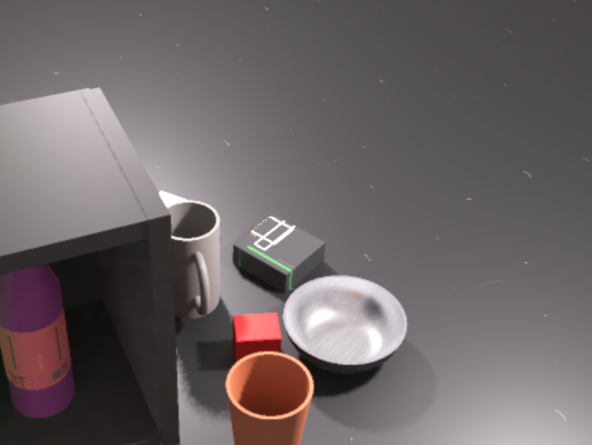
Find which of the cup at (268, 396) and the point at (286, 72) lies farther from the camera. point at (286, 72)
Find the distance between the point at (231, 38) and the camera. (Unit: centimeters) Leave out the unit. 149.9
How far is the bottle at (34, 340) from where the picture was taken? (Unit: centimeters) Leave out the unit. 81.7
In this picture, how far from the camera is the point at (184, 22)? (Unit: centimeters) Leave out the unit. 153.2
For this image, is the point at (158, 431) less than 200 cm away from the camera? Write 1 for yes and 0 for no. 1
